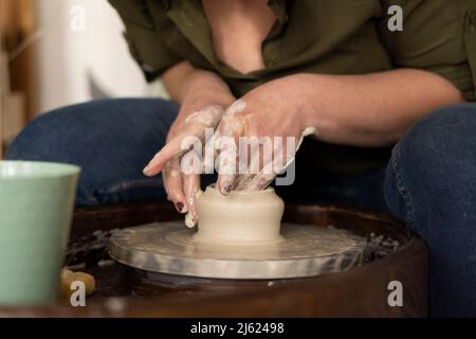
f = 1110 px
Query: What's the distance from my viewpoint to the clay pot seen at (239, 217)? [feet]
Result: Close to 4 feet.
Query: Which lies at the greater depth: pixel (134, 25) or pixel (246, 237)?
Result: The farther one is pixel (134, 25).
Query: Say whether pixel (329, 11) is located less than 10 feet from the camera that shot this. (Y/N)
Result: Y
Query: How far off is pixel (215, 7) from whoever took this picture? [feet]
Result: It's about 5 feet away.
